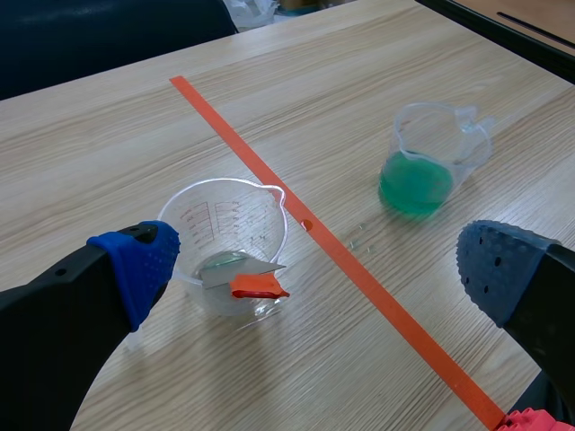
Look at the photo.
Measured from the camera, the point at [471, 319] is 317 mm away.
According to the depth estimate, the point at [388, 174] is 367 mm from the camera.
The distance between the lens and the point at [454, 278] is 339 mm.
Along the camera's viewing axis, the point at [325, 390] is 274 mm out.
